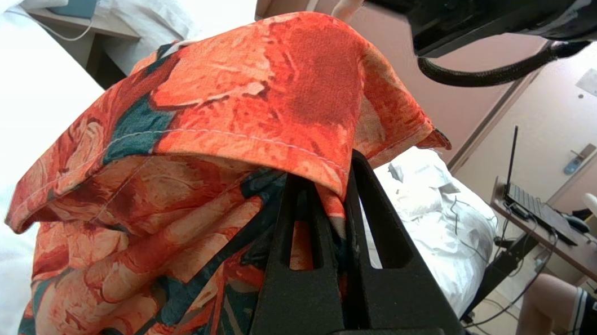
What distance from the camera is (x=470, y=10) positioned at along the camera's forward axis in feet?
0.595

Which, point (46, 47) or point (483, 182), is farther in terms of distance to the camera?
point (483, 182)

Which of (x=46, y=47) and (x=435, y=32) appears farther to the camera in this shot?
(x=46, y=47)

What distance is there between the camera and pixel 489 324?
2.061 meters

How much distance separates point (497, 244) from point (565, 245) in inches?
13.00

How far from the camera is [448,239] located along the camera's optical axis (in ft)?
3.640

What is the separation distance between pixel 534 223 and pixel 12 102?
1.315m

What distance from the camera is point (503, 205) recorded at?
1085mm

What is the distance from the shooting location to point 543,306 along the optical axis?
1374 mm

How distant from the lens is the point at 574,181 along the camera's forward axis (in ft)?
10.233

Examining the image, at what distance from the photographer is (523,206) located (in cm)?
115.2

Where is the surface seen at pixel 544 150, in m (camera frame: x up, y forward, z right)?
(0.148, 3.194, 2.157)

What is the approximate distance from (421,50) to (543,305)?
1565 millimetres

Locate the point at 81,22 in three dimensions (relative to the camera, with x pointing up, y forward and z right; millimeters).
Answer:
(549, 1372, -823)

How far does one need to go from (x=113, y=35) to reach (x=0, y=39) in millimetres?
730

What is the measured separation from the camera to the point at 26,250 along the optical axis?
17.06 inches

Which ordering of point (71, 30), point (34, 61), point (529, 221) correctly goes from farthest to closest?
point (71, 30)
point (529, 221)
point (34, 61)
